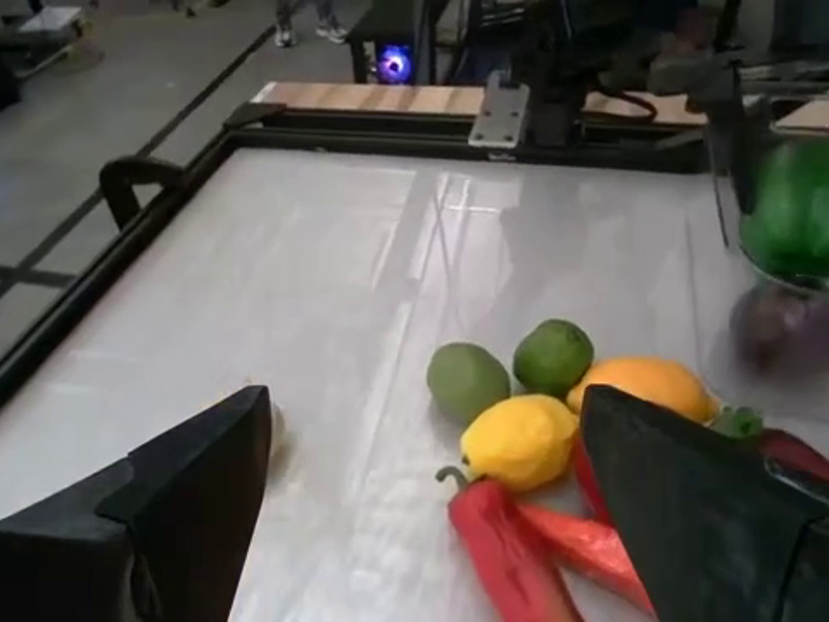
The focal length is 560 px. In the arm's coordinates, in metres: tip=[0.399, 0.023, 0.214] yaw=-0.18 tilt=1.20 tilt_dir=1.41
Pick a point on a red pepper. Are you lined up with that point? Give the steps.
Red pepper: pixel (520, 579)
Spot straight below the gripper: below the image
Offset right in the image ≈ 0.046 m
Offset up in the image ≈ 0.045 m
Image right, in the arm's axes = (cos(yaw), sin(yaw)) = (cos(-0.18), sin(-0.18)) = (0.984, -0.179)
Image up, in the arm's axes = (-sin(yaw), cos(yaw)) = (0.179, 0.984)
Move = offset right * image right + offset up * image up = 0.046 * (0.984, -0.179) + 0.045 * (0.179, 0.984) = (0.053, 0.036) m
Target = tip + move = (0.399, 0.023) + (0.053, 0.036) = (0.452, 0.059) m
Length of the move = sqrt(0.053^2 + 0.036^2) = 0.064 m
Lined up (within 0.02 m)? 0.064 >= 0.02, so no
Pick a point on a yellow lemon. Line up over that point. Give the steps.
Yellow lemon: pixel (517, 439)
Spot straight below the gripper: below the image
Offset right in the image ≈ 0.056 m
Offset up in the image ≈ 0.113 m
Image right, in the arm's axes = (cos(yaw), sin(yaw)) = (cos(-0.18), sin(-0.18)) = (0.984, -0.179)
Image up, in the arm's axes = (-sin(yaw), cos(yaw)) = (0.179, 0.984)
Move = offset right * image right + offset up * image up = 0.056 * (0.984, -0.179) + 0.113 * (0.179, 0.984) = (0.075, 0.101) m
Target = tip + move = (0.399, 0.023) + (0.075, 0.101) = (0.474, 0.124) m
Length of the move = sqrt(0.075^2 + 0.101^2) = 0.126 m
Lined up before moving (within 0.02 m)? 0.126 >= 0.02, so no
